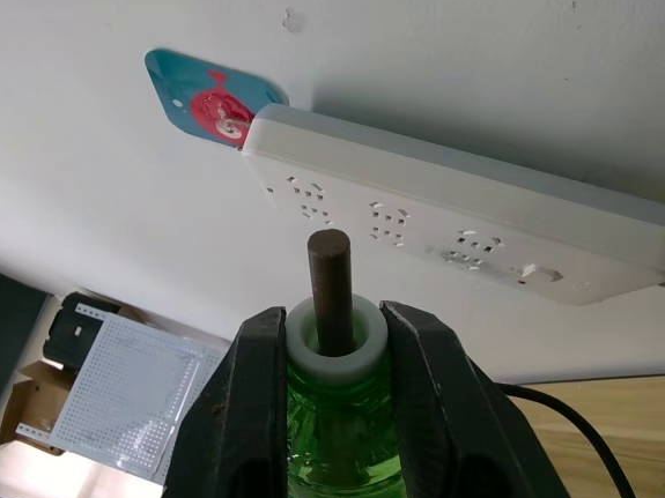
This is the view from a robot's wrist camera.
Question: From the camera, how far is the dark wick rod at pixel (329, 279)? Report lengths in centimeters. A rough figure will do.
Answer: It's about 8 cm away.

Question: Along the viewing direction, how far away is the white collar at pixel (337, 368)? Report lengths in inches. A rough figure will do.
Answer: 3 in or so.

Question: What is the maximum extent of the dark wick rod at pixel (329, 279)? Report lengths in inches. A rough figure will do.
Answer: Roughly 1 in.

